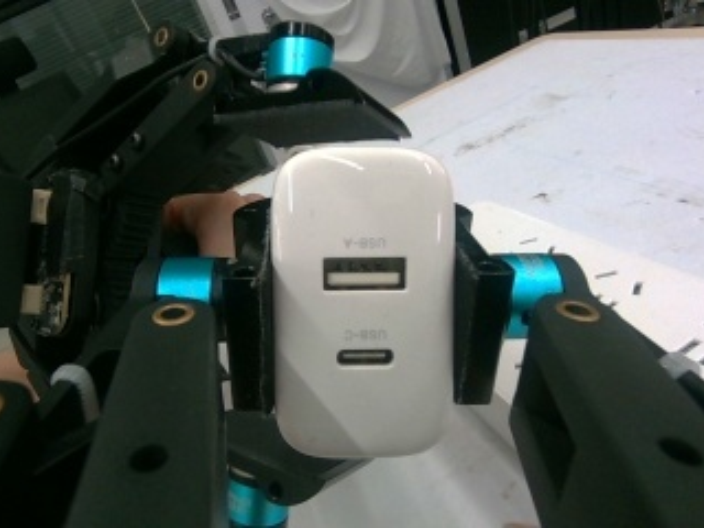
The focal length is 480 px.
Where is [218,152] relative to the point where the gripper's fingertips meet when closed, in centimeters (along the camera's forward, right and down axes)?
(0.9, -3.4, -3.5)

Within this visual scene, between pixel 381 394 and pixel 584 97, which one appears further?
pixel 584 97

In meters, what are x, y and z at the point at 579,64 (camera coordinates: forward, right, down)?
(0.497, 0.226, -0.199)

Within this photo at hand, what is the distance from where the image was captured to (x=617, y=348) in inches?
2.79

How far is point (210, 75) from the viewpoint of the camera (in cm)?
11.1

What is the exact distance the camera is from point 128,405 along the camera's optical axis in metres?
0.054

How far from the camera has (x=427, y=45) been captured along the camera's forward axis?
5.799ft

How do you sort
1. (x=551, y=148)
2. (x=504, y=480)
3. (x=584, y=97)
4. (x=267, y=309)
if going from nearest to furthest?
1. (x=267, y=309)
2. (x=504, y=480)
3. (x=551, y=148)
4. (x=584, y=97)

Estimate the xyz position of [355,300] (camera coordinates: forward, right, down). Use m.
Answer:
(0.094, 0.000, 0.007)

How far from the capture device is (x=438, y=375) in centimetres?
9.6

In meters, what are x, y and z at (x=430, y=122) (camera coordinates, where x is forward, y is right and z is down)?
(0.514, 0.081, -0.150)

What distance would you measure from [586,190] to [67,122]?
0.287m

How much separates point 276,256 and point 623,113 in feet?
1.236

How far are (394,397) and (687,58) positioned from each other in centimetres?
46.4

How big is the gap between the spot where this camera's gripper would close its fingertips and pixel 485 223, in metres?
0.164

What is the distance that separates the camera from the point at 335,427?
93mm

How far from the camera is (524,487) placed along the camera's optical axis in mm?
169

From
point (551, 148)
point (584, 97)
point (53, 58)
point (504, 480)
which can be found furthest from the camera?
point (53, 58)

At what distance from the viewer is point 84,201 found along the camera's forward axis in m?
0.127

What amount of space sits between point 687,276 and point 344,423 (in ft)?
0.513

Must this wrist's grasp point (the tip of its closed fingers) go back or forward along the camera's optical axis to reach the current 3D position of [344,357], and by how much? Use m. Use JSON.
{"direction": "back", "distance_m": 0.019}

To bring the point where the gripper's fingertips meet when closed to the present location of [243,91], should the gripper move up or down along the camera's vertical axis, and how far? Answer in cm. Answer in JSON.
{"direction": "up", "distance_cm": 4.7}

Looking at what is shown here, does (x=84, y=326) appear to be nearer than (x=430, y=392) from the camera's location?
No

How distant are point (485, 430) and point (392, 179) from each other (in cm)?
13.7

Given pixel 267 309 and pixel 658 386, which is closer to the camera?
pixel 658 386

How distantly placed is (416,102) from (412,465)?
489mm

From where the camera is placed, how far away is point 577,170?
331 millimetres
